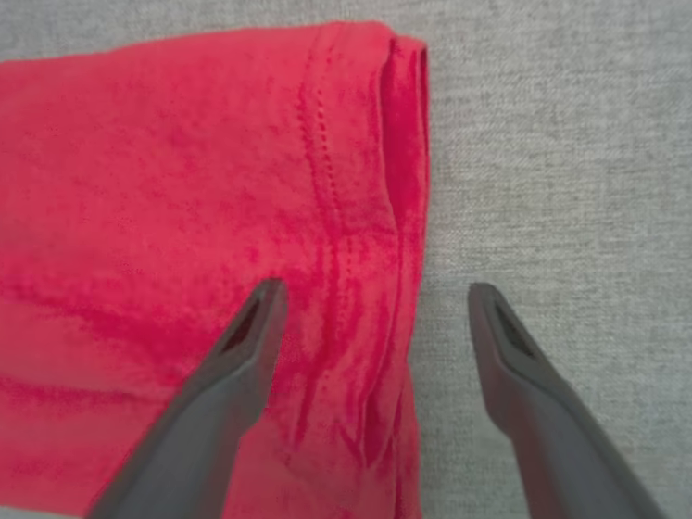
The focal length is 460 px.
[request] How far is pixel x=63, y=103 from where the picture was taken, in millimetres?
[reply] Close to 117 millimetres.
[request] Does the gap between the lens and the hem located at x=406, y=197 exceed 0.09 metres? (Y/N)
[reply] Y
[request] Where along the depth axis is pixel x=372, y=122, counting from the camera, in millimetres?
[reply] Maybe 96 millimetres.
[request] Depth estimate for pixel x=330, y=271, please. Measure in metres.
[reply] Estimated at 0.116 metres.
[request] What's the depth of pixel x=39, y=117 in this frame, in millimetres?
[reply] Approximately 120 millimetres.
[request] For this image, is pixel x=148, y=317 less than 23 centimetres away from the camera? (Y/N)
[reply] Y
